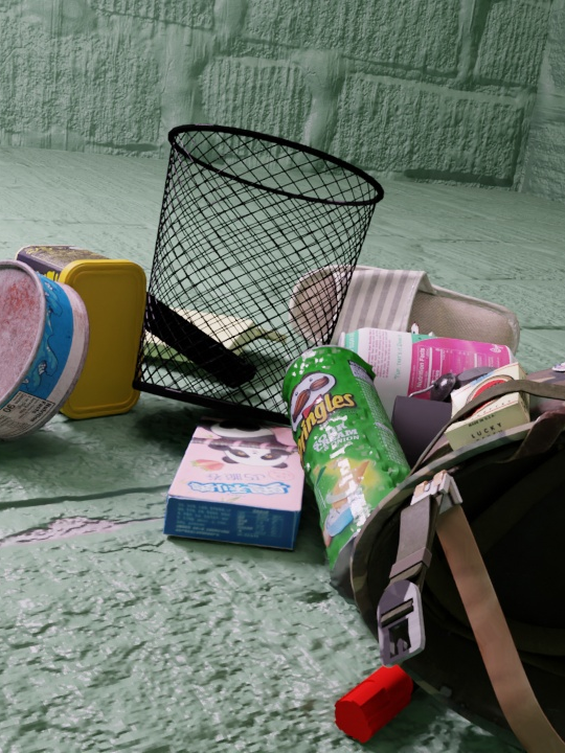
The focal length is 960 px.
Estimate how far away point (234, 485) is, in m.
0.679
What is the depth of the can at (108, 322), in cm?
81.8
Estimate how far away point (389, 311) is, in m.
1.067
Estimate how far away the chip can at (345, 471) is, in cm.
65.0
